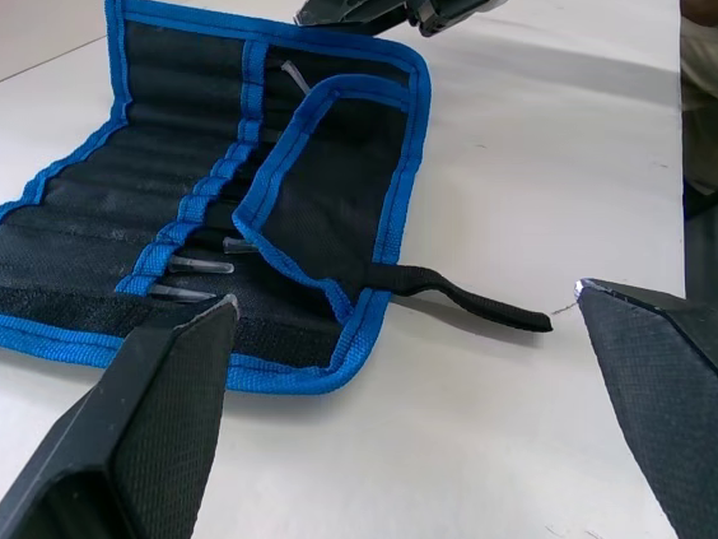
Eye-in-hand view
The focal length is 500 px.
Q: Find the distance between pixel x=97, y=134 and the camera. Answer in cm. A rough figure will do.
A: 24
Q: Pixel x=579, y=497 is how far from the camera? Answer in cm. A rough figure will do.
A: 14
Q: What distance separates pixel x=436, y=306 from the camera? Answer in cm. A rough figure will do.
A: 18
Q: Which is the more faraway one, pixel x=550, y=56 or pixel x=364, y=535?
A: pixel x=550, y=56
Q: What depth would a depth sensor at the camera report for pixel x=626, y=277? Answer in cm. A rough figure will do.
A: 20
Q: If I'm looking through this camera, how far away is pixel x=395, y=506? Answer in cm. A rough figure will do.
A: 14
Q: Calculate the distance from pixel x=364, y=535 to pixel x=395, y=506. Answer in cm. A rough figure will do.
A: 1
